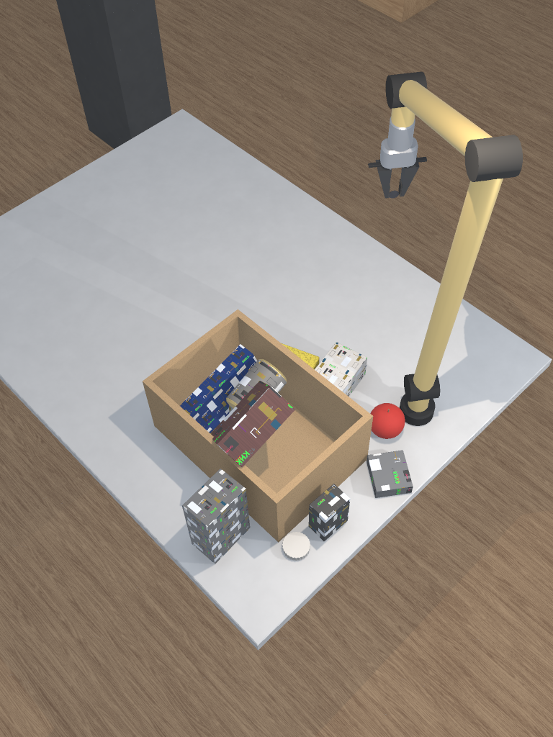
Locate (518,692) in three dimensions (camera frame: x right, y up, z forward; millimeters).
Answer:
(667, -894, 2264)

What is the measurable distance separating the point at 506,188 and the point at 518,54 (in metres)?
0.98

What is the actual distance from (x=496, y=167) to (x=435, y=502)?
1.67m

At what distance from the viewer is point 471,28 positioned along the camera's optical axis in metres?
4.13

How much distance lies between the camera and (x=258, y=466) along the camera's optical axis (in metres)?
1.70

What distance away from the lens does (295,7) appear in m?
4.27

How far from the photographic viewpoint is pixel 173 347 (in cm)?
188.9

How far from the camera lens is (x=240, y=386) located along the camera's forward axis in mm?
1618

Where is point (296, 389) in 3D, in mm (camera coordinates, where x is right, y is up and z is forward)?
(42, -43, 1722)

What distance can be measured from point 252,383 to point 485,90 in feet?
9.13

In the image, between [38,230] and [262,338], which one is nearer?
[262,338]

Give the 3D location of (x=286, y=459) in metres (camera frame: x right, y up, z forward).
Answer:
(0.022, -0.190, 1.709)

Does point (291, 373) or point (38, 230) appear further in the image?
point (38, 230)

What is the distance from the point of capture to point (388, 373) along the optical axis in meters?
1.83

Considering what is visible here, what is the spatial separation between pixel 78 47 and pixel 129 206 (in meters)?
1.49

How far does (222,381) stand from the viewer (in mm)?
1627

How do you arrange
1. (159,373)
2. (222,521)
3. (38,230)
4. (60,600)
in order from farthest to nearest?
(60,600) → (38,230) → (159,373) → (222,521)

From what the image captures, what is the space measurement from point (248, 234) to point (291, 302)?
25.5 centimetres

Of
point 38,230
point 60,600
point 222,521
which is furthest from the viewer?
point 60,600

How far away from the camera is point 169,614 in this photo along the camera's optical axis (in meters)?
2.41

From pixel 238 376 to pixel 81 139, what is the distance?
2.43 meters

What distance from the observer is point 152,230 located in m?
2.11
